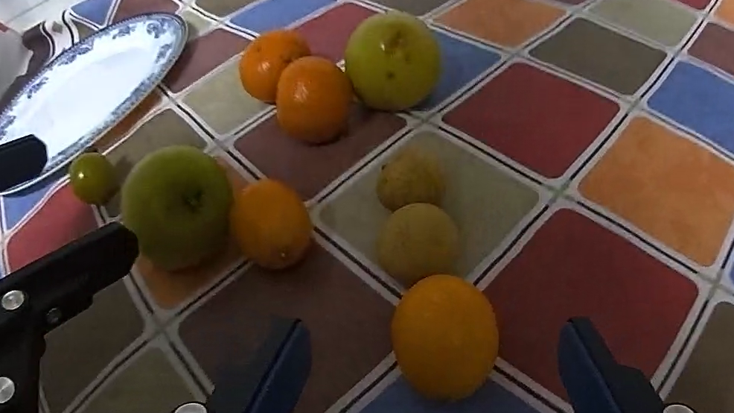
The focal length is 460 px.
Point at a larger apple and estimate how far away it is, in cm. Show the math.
Position in the image: (391, 54)
Endpoints: (350, 81), (435, 40)
Size in the image = √((435 − 350)² + (81 − 40)²) = 94 px
Physical size ≈ 4.4 cm
Distance = focal length × physical size / size in the image = 460 × 4.4 / 94 = 21.5 cm
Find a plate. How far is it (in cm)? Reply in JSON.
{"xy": [77, 97], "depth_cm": 28.3}
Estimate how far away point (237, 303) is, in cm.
16.3
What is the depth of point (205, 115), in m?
0.24
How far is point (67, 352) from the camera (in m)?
0.15
